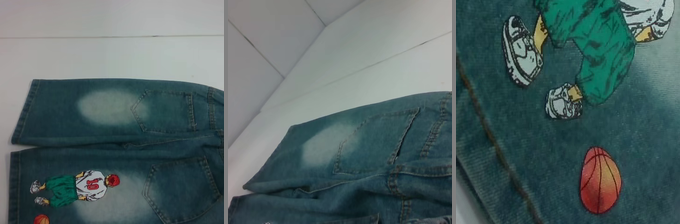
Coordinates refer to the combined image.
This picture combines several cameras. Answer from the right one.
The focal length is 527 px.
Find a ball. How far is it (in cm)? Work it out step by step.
Position in the image: (601, 179)
Opposite edges: (601, 148), (601, 213)
Size in the image = 213 - 148 = 65 px
Real size ≈ 2.5 cm
Distance from the camera = focal length * real size / size in the image = 527 * 2.5 / 65 = 20.3 cm
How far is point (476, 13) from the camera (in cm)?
17.1
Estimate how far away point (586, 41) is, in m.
0.212
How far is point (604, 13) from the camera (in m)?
0.223
